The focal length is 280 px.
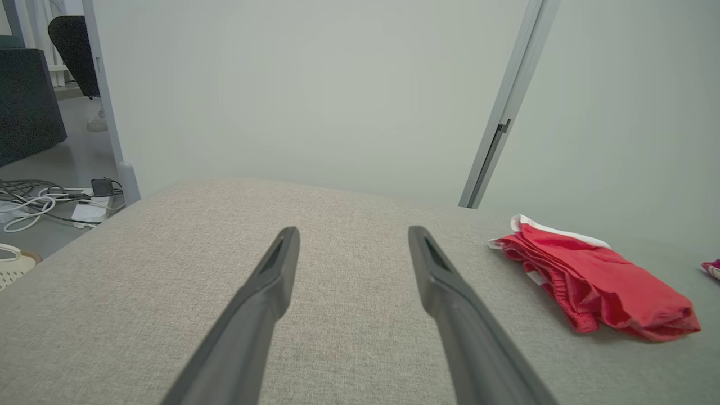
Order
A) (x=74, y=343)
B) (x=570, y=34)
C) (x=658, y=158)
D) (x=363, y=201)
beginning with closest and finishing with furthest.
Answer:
(x=74, y=343) → (x=363, y=201) → (x=570, y=34) → (x=658, y=158)

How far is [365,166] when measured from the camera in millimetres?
765

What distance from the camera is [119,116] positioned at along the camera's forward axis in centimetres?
72.6

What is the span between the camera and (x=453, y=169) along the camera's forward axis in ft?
2.491

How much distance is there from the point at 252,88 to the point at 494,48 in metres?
0.588

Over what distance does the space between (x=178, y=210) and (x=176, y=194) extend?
5.6 centimetres

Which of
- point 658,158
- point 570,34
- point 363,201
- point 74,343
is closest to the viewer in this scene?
point 74,343

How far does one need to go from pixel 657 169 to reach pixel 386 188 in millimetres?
740

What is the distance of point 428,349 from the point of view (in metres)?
0.220

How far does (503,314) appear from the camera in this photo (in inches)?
10.27

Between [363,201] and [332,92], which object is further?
[332,92]

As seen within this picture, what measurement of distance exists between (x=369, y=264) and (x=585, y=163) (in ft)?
2.478

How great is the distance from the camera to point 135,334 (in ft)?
0.658

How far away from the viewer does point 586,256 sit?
0.277m

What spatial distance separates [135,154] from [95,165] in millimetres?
768

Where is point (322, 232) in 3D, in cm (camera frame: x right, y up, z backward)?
(-4.5, -4.7, -34.8)

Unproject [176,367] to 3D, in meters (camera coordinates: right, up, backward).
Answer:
(-0.124, -0.118, -0.184)

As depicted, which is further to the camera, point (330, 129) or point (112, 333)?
point (330, 129)

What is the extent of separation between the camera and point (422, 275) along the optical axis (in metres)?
0.086

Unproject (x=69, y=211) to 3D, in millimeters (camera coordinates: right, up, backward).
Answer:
(-1006, -58, -923)

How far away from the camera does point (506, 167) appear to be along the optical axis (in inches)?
29.79

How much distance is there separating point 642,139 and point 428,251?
0.946 meters

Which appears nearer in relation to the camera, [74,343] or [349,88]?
[74,343]
